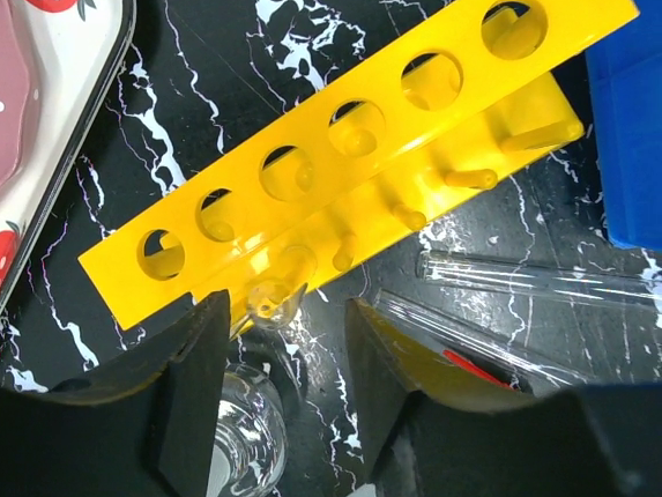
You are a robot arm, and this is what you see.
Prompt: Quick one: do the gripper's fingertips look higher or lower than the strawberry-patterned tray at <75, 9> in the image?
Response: Lower

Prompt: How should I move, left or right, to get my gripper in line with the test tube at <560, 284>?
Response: right

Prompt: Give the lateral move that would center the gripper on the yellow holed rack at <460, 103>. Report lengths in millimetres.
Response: right by 62

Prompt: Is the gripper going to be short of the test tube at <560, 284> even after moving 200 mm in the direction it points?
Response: No

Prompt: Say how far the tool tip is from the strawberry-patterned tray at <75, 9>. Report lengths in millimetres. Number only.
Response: 241

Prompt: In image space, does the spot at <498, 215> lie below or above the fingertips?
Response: Above

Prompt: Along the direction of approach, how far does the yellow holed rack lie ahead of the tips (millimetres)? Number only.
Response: 62

